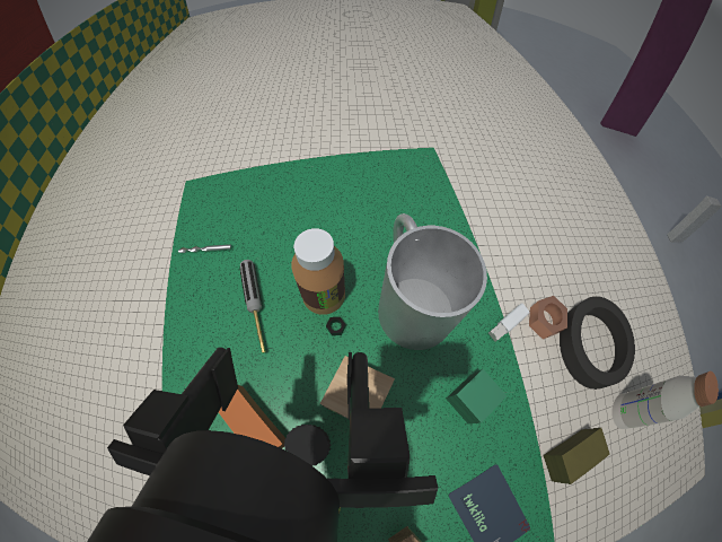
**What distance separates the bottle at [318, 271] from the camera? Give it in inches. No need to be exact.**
About 10 in.

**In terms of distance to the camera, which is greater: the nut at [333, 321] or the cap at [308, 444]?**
The nut.

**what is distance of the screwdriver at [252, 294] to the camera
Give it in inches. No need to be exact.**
About 12 in.

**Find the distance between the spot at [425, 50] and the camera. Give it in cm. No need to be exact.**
About 61 cm.

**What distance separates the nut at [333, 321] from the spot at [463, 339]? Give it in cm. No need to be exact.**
About 13 cm.

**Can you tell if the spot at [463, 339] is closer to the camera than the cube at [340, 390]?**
No.

